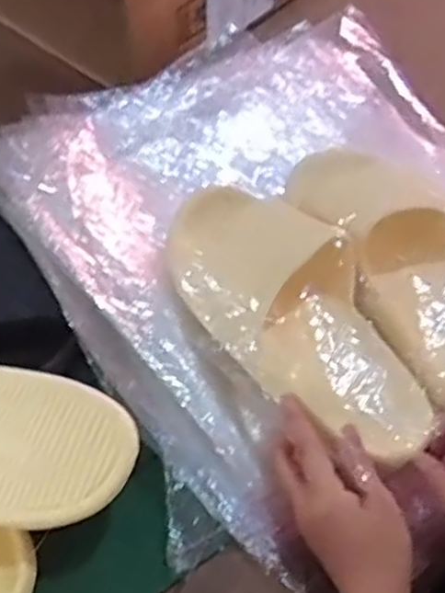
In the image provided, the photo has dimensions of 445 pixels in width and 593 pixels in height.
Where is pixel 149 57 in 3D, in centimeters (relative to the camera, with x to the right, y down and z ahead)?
(-7.2, -22.1, 74.6)

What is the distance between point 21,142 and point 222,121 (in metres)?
0.168

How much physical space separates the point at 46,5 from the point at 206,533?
621mm

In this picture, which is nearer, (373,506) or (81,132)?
(373,506)

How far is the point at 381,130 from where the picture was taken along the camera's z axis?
25.89 inches

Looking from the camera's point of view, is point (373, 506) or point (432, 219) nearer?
point (373, 506)

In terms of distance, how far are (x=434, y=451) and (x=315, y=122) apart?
0.317 metres

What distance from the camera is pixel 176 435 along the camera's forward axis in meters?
0.486

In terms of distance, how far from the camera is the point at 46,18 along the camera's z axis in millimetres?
825

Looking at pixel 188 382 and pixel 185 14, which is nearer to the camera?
pixel 188 382

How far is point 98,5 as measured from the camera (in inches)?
31.67

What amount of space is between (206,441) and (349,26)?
1.173 feet

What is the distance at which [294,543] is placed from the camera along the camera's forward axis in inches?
18.20

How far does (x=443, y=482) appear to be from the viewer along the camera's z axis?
432 mm

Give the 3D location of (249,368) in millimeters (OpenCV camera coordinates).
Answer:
(19, 52, 498)

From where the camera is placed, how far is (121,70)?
76.2 centimetres

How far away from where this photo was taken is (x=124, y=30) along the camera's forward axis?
0.756 meters

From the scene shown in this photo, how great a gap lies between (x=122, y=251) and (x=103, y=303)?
0.169 feet

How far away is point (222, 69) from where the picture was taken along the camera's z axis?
2.182 ft

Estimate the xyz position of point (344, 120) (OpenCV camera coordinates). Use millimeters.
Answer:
(103, -142, 652)

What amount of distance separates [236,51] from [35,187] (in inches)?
9.57

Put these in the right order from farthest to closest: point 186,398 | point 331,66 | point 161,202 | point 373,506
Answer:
1. point 331,66
2. point 161,202
3. point 186,398
4. point 373,506

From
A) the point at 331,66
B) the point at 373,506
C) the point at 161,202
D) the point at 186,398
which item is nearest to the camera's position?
the point at 373,506
